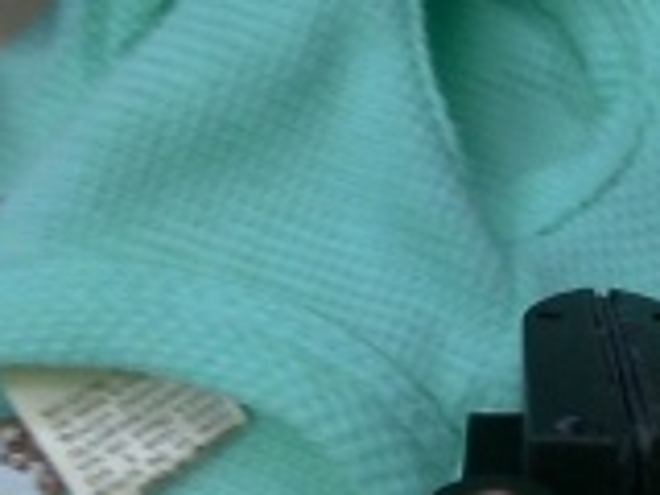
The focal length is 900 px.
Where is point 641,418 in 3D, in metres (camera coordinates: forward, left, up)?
(0.072, -0.026, -0.014)

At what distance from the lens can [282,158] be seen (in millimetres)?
145

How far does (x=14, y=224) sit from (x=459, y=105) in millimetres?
74

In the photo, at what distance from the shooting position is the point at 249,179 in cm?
14.5

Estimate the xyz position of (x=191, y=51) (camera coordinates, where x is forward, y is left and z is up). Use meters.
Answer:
(0.147, 0.020, 0.030)

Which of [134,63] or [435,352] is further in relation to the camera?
[134,63]

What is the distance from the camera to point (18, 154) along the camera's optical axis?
18.8 cm

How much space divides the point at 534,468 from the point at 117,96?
98mm

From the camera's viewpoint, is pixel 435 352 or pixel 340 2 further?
pixel 340 2

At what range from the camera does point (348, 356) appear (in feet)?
0.38

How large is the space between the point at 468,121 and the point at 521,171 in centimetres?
1.4

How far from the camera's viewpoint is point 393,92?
145 mm

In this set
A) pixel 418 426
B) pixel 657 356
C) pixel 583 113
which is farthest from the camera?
pixel 583 113

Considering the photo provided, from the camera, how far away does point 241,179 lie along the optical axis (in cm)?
14.5

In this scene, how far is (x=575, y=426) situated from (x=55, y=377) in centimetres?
10.1

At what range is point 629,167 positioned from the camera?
0.472 feet

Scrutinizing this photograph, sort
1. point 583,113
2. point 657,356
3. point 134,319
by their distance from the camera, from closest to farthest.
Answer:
point 657,356
point 134,319
point 583,113

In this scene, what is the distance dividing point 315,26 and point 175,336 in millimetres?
54

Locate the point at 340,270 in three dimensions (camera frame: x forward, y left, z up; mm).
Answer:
(135, -2, -3)

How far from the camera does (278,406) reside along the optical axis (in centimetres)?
10.7

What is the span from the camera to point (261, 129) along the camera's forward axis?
145mm

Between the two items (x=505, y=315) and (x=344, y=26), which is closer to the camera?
(x=505, y=315)

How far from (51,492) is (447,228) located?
7.5 centimetres
